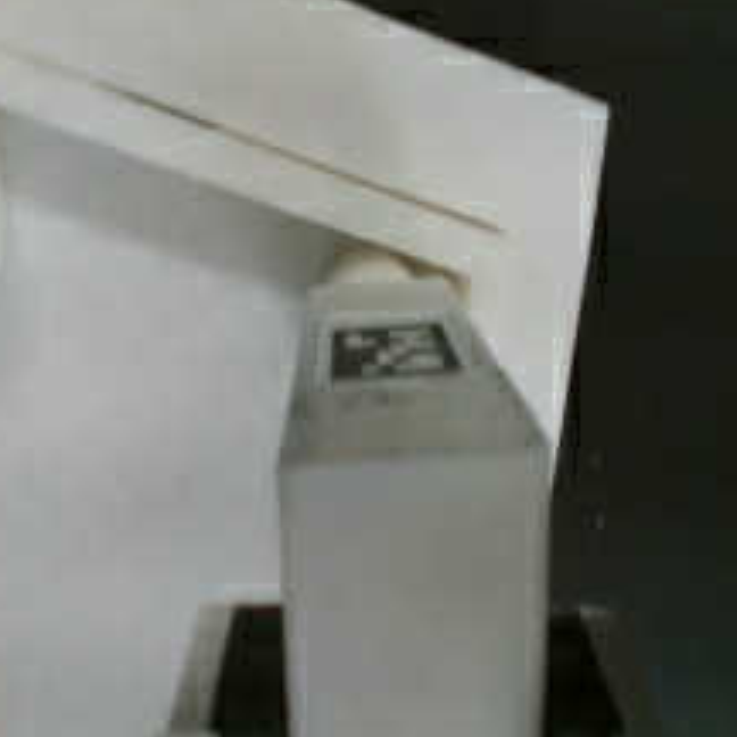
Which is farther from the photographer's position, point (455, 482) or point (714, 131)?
point (714, 131)

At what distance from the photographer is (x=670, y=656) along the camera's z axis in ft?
0.594

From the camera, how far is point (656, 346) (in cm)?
16.6

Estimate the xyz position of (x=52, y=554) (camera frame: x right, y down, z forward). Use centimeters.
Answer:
(-9.2, 3.1, 15.9)

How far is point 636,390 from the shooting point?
0.551 ft

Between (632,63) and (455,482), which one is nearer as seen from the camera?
(455,482)

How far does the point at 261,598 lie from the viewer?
0.165 metres

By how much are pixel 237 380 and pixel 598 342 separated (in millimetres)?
109

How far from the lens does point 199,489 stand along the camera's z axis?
159 millimetres

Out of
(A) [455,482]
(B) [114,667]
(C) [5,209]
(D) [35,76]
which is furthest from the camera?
(B) [114,667]

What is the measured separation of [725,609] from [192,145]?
18.4cm

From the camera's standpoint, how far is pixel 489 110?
125 millimetres

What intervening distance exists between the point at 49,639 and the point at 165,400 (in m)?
0.056

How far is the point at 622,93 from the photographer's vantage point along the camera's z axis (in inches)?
6.12

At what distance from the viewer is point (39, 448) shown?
154 mm

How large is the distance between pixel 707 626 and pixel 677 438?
40 millimetres

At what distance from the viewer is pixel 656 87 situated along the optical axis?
15.6 cm

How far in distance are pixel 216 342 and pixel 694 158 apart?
14.3 centimetres

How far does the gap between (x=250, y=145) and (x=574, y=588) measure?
0.128 metres

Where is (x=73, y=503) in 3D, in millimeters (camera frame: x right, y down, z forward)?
(-86, 22, 157)

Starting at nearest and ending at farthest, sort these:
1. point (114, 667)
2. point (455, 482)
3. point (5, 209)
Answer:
1. point (455, 482)
2. point (5, 209)
3. point (114, 667)

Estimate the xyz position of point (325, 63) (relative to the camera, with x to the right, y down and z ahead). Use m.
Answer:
(-0.010, -0.039, 0.121)

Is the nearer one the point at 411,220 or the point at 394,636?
the point at 394,636
